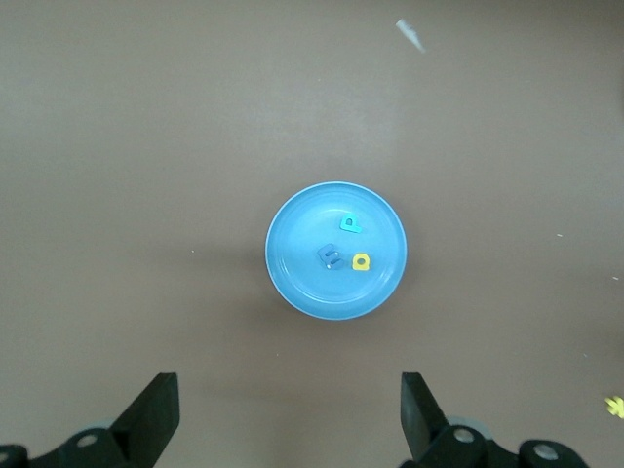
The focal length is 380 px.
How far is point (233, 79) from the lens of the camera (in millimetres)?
522

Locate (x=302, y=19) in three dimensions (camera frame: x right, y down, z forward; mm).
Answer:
(-17, -298, 510)

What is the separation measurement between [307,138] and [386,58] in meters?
0.15

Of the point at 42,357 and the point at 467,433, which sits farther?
the point at 42,357

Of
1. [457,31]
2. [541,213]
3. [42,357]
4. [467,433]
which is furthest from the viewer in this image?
[42,357]

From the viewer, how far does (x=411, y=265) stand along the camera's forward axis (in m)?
0.56

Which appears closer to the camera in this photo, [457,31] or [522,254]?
[457,31]

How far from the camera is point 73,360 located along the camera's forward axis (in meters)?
0.59

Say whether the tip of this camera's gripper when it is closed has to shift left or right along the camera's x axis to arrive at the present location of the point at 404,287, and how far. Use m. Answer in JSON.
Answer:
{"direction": "right", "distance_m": 0.143}

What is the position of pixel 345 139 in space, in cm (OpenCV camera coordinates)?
(4.3, -13.9, 53.3)

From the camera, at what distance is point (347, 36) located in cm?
51.2

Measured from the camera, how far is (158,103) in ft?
1.73

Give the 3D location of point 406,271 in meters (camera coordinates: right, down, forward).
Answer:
(0.135, 0.049, 0.561)

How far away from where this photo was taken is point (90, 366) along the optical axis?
0.59 m

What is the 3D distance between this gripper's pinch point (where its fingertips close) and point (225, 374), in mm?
470

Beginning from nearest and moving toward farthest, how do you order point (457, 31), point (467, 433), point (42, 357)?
point (467, 433) < point (457, 31) < point (42, 357)

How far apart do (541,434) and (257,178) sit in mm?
600

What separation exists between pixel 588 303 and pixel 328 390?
16.43 inches

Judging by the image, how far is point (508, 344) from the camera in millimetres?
576

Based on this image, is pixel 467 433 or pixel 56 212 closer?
pixel 467 433

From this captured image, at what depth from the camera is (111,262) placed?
56.3cm

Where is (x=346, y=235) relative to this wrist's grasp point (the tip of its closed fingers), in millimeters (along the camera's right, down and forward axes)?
(56, -66, 383)

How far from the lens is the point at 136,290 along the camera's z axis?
569 millimetres

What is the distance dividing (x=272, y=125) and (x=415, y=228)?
25.3cm

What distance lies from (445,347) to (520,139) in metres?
0.32

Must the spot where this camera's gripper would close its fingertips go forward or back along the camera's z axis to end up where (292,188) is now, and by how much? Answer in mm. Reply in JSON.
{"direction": "forward", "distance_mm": 380}

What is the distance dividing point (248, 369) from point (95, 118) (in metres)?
0.43
